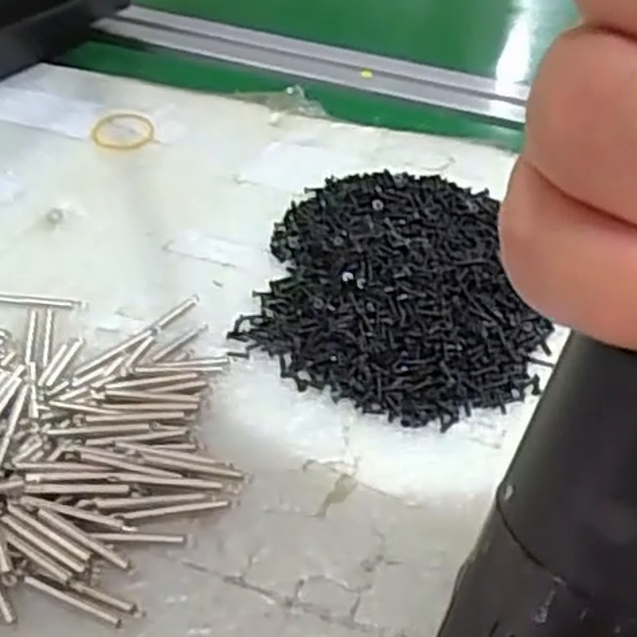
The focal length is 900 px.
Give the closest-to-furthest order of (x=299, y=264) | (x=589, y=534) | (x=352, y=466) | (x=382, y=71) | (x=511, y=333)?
1. (x=589, y=534)
2. (x=352, y=466)
3. (x=511, y=333)
4. (x=299, y=264)
5. (x=382, y=71)

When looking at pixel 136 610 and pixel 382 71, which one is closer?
pixel 136 610

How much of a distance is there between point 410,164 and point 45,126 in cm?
17.6

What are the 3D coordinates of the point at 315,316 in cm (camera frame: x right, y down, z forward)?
(-0.1, -0.1, 32.1)

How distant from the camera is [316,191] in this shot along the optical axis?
38.5cm

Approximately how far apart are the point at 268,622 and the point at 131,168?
0.772ft

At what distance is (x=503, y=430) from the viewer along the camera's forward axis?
292 millimetres

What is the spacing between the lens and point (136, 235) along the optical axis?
1.213 feet

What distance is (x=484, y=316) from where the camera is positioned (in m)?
0.319

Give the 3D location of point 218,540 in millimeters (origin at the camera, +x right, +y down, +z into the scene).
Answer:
(-29, 64, 258)

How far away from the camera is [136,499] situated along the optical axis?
0.264m

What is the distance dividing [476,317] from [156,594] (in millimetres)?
145

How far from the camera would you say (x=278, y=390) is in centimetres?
30.6

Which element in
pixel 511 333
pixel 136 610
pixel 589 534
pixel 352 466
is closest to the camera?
pixel 589 534

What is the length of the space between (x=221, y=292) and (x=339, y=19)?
38.45 inches

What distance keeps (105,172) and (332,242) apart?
122 millimetres

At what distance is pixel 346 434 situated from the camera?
0.290 metres

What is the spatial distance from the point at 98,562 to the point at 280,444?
6.8 cm

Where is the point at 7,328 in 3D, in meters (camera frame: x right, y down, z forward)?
(-0.112, 0.004, 0.322)

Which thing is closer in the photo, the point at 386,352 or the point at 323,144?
the point at 386,352

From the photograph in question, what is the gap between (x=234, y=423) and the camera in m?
0.292

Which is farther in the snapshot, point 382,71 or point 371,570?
point 382,71

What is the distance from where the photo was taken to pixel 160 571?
25.0 cm
